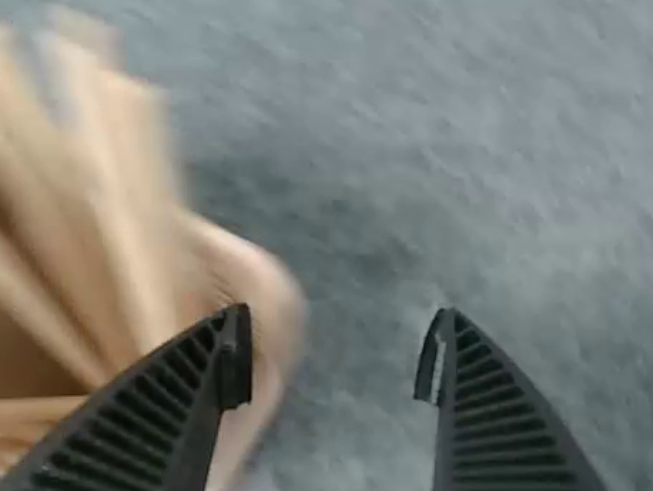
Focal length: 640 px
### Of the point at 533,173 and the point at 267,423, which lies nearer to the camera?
point at 267,423

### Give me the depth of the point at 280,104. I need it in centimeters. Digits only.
33.0

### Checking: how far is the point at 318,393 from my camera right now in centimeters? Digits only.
29.5

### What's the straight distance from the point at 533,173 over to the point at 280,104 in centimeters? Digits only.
13.7

